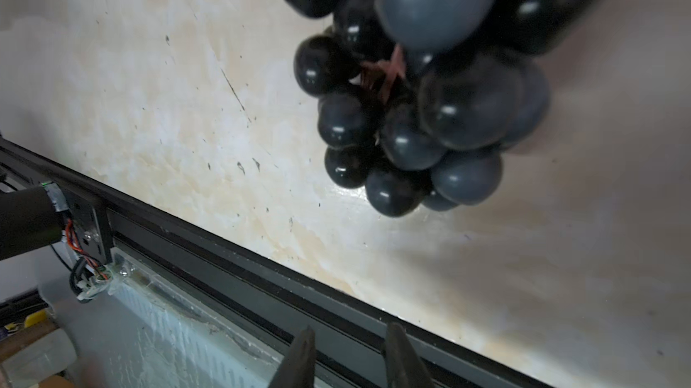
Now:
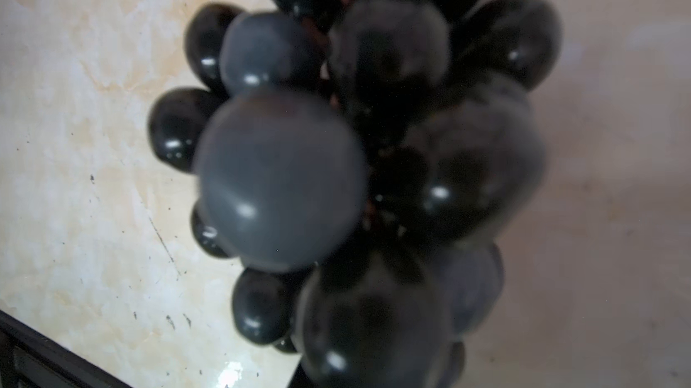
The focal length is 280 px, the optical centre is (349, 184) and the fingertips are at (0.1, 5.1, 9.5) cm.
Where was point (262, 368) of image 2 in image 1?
[324, 199]
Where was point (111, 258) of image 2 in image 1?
[186, 116]
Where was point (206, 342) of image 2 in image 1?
[273, 181]
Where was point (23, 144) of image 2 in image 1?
[103, 16]
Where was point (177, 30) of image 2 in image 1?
out of view
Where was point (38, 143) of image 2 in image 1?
[116, 12]
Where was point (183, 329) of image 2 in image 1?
[252, 172]
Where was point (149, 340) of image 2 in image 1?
[221, 187]
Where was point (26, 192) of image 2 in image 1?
[108, 64]
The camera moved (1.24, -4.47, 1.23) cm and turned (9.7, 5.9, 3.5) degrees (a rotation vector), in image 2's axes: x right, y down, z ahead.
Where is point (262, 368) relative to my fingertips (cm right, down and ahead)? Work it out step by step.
Same point in image 1: (324, 199)
Lens distortion: small, but non-square pixels can throw off triangulation
Depth ≈ 12.4 cm
Right of the camera ≈ -3.8 cm
Down from the camera ≈ 7.6 cm
Offset = (right, down, depth) - fingertips = (-3.8, 7.6, 12.4) - (0.1, 5.1, 9.5) = (-3.9, 2.5, 2.9) cm
Between the fingers? no
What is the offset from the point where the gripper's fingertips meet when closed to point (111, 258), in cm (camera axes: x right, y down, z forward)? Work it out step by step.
Same point in image 1: (186, 116)
Lens distortion: small, but non-square pixels can throw off triangulation
Depth ≈ 16.4 cm
Right of the camera ≈ -14.0 cm
Down from the camera ≈ 4.1 cm
Offset = (right, down, depth) - fingertips = (-14.0, 4.1, 16.4) - (0.1, 5.1, 9.5) = (-14.1, -1.0, 6.9) cm
Between the fingers? no
